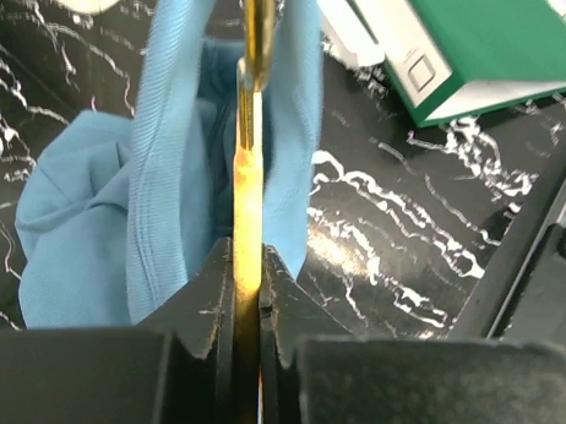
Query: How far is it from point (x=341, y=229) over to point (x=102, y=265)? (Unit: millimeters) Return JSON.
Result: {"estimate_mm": 189}
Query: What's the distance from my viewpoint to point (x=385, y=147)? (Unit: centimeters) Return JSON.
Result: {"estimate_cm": 44.4}
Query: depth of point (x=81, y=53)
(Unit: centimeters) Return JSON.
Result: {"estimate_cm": 40.0}
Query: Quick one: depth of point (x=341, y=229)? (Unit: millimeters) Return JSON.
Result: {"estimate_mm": 397}
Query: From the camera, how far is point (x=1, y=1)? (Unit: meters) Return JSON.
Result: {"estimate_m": 0.400}
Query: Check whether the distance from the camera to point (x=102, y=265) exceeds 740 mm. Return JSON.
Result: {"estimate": false}
